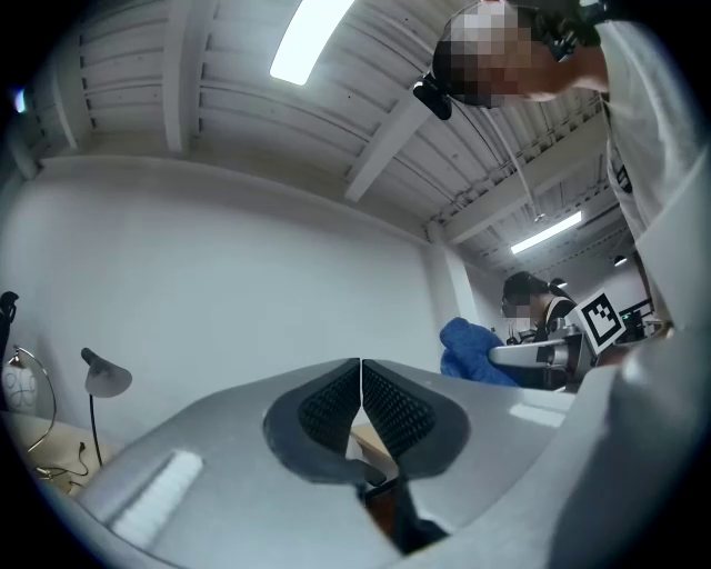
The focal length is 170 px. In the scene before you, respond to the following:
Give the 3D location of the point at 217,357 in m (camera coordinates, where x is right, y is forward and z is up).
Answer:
(-0.851, 0.803, -0.448)

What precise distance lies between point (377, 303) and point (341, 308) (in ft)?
1.257

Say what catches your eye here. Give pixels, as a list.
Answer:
- blue cloth (473,351)

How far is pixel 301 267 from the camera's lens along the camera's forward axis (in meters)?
1.328

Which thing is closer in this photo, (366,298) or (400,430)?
(400,430)

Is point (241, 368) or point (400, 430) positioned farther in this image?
point (241, 368)

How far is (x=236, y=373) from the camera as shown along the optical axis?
83.0cm

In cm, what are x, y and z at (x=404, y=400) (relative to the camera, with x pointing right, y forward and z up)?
(2.3, 6.9, -5.5)

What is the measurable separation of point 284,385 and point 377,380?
0.168 ft

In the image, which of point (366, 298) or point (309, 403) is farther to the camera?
point (366, 298)

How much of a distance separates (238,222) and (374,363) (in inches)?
59.68

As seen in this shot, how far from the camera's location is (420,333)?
1764mm

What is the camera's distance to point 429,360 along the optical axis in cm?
169.7

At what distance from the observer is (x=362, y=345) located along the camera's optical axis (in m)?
1.373

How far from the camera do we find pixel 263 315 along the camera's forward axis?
41.56 inches

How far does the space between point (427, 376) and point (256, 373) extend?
1178 millimetres

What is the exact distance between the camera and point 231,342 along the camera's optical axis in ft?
2.893

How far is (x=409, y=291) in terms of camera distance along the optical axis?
6.199 ft
